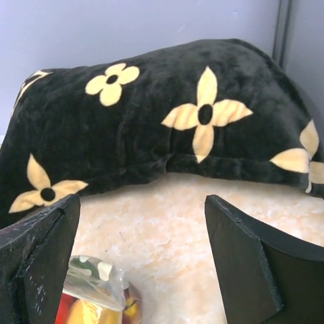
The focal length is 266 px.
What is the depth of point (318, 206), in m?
0.463
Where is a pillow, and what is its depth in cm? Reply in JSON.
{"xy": [156, 128], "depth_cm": 46.9}
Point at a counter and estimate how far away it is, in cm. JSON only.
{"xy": [156, 233], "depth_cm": 48.9}
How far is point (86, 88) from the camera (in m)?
0.499
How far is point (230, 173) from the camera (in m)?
0.474
